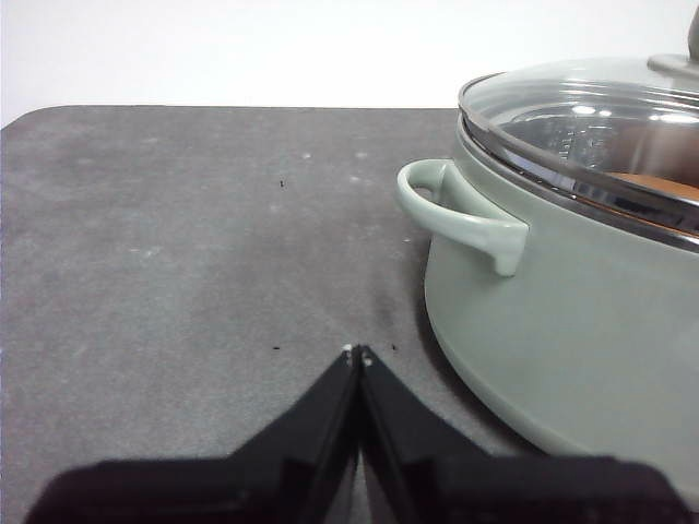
In the comparison between the lid at (590,126) and the pot at (568,317), the closer to the camera is the pot.
In the comparison between pixel (268,438) and pixel (403,260), the closer to the camera is pixel (268,438).
In the comparison between pixel (340,507) and pixel (117,268), the closer to the camera is pixel (340,507).
In the comparison between pixel (296,425) and pixel (497,242), the closer to the camera is pixel (296,425).
Looking through the camera, pixel (426,423) is about 89 mm away.
Taking depth into account, the lid at (590,126) and pixel (403,260) are 159 mm apart.
